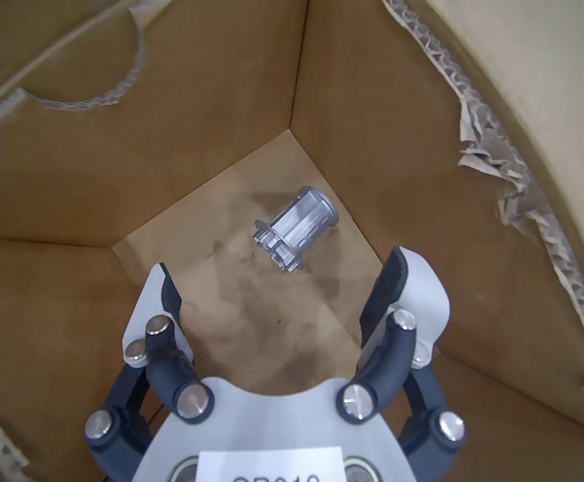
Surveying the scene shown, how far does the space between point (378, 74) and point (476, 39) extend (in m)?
0.045

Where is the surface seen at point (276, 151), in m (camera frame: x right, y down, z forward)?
(-0.010, -0.090, 0.222)

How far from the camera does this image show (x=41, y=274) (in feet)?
0.412

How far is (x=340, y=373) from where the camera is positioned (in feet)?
0.718

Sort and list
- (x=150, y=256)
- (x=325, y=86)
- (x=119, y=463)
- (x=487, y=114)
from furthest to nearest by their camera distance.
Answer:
(x=150, y=256)
(x=325, y=86)
(x=487, y=114)
(x=119, y=463)

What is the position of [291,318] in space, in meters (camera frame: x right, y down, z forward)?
(0.005, 0.077, 0.218)

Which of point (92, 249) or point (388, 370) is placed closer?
point (388, 370)

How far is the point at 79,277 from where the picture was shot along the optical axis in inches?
6.01

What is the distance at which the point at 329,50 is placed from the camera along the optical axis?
0.126 meters

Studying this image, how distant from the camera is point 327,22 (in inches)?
4.43

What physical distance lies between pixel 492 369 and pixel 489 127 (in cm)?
19.2

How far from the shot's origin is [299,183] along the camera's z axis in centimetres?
22.3

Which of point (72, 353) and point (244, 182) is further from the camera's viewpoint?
point (244, 182)

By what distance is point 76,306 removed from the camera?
0.135 m

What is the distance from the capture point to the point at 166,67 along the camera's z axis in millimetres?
90

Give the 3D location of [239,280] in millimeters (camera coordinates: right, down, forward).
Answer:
(-45, 39, 217)

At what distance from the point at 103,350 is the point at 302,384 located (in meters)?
0.171

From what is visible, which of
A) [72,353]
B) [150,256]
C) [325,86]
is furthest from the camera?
[150,256]

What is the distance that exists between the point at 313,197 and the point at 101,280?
0.591 ft

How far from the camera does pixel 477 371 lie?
0.602ft

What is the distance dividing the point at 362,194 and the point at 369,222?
3.2 centimetres

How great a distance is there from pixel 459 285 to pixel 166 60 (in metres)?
0.215

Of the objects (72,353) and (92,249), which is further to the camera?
(92,249)
